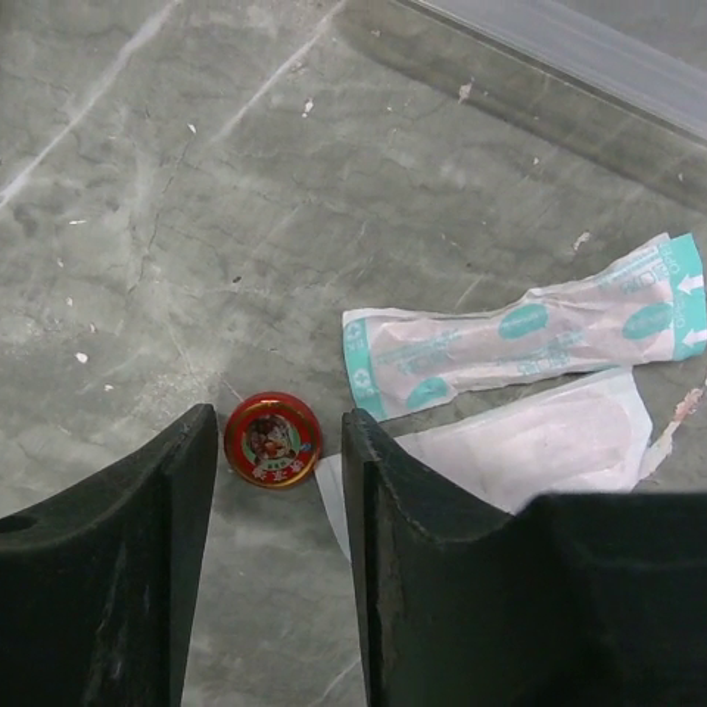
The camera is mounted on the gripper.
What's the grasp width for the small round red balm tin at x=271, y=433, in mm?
26 millimeters.

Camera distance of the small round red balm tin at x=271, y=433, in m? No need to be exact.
0.15 meters.

